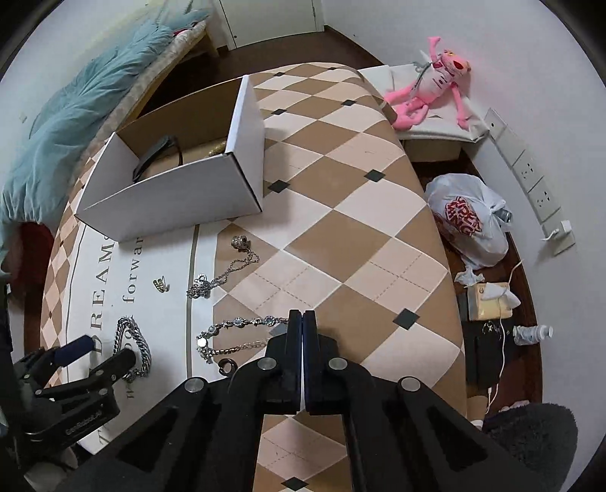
<question>Find the distance between the spot at pixel (458, 246) and the camera. I need it in centimetres. Reply in plain English.</question>
<answer>I'd say 53.0 cm.</answer>
<question>Find the distance between the spot at pixel (449, 138) and the camera. I need it in centimetres. Reply in plain English.</question>
<answer>I'd say 52.3 cm.</answer>
<question>Find the distance between the spot at pixel (268, 334) and the camera. I need it in centimetres. Reply in plain English.</question>
<answer>I'd say 15.3 cm.</answer>
